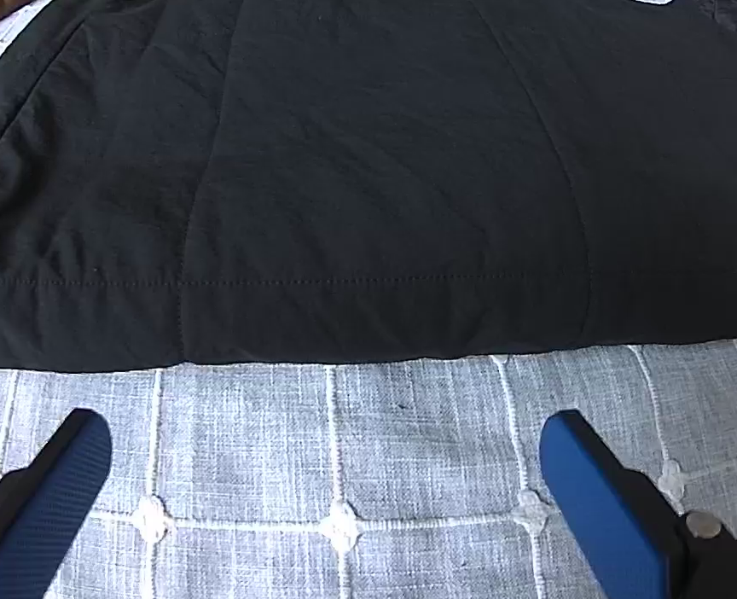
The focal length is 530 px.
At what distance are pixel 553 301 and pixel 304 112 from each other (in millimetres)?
135

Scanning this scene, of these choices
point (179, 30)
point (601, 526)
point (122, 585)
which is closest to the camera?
point (601, 526)

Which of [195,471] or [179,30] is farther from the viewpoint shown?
[179,30]

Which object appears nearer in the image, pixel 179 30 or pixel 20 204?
pixel 20 204

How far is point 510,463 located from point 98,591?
0.503 ft

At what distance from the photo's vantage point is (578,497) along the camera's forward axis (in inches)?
3.62

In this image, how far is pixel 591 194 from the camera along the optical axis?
20.3cm

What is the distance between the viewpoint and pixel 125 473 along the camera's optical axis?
169mm

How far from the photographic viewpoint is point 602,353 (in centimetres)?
20.9

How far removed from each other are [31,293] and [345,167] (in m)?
0.13

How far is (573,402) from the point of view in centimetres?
19.7

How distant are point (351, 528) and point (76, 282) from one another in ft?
0.41

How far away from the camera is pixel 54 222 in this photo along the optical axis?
172mm

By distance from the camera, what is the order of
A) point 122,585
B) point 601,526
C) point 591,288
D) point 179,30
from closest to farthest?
point 601,526, point 122,585, point 591,288, point 179,30

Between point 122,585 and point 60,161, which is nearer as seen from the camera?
point 122,585

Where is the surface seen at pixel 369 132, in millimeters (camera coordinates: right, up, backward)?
(1, 70, -216)

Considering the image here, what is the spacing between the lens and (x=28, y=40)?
0.25 m

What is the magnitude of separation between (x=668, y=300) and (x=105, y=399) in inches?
8.99

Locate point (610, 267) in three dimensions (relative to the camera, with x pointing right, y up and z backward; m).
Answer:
(0.093, 0.011, -0.188)

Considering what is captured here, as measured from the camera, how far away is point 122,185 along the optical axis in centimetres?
19.1

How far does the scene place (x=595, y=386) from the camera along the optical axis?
20.1 cm

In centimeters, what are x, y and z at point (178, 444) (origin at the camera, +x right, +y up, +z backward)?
(-6.7, -5.3, -17.7)

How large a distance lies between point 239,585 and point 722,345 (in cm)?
23.6
